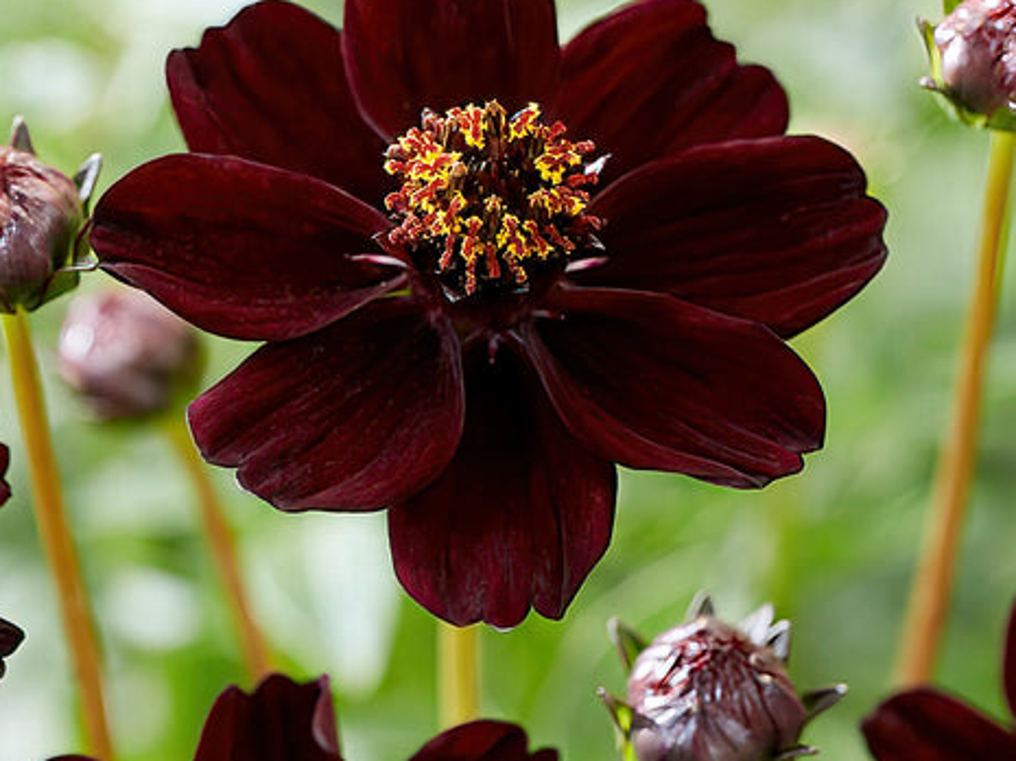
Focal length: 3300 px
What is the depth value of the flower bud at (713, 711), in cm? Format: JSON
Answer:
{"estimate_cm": 18.6}
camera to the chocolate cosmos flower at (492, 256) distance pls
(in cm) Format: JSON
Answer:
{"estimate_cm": 19.7}
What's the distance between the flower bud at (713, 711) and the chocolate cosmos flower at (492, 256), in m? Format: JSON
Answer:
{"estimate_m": 0.031}
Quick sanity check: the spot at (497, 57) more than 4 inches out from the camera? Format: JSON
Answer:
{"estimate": true}
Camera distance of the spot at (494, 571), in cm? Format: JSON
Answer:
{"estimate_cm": 18.2}
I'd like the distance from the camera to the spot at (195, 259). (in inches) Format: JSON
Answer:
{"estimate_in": 7.4}
